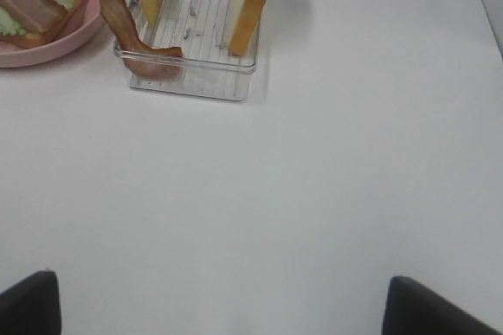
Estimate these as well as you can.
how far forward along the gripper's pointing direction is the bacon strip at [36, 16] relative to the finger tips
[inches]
14.6 in
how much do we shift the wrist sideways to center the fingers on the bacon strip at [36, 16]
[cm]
Left by 18.1 cm
